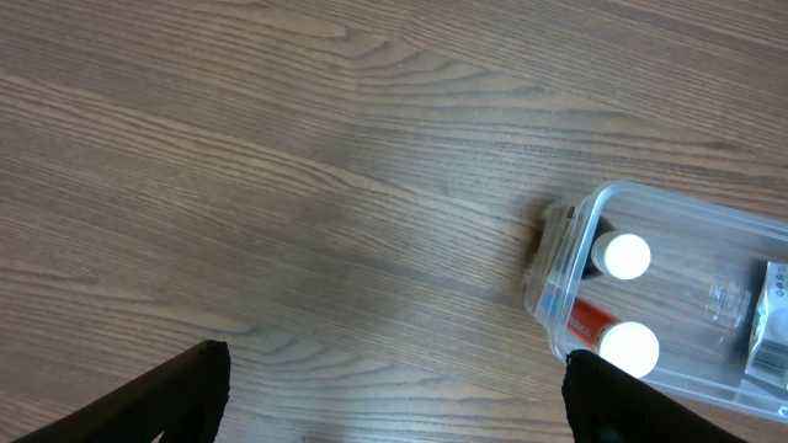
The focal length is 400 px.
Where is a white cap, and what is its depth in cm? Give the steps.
Pixel: (628, 345)
Opposite edges: (606, 330), (656, 362)
Size in pixels = √((656 - 606)² + (362 - 330)²) = 59 px
Actual size ≈ 3.6 cm
Distance = focal length · actual size / size in pixels = 400 · 3.6 / 59 = 24.4 cm
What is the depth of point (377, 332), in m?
0.370
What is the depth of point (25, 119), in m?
0.353
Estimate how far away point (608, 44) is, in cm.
36.3
